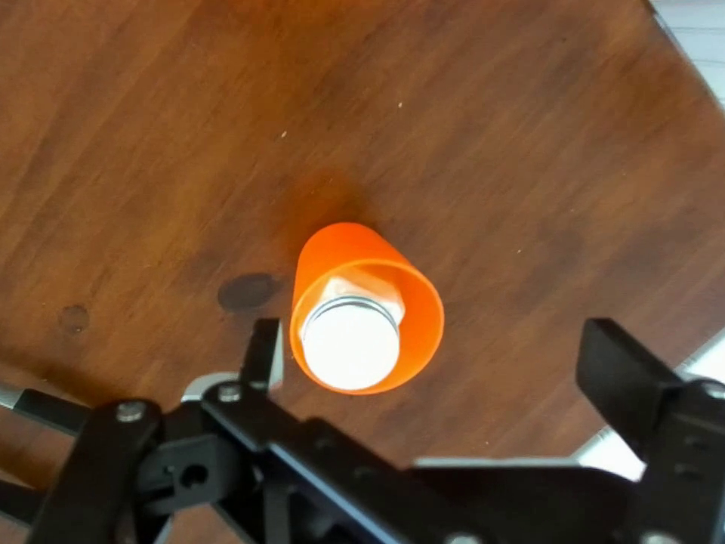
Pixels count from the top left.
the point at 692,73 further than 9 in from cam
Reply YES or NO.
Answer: YES
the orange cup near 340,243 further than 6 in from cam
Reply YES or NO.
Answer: YES
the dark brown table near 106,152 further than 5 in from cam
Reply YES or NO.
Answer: YES
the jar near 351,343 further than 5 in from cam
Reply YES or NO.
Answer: YES
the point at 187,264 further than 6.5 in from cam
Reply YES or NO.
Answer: YES
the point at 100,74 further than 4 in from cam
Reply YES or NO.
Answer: YES
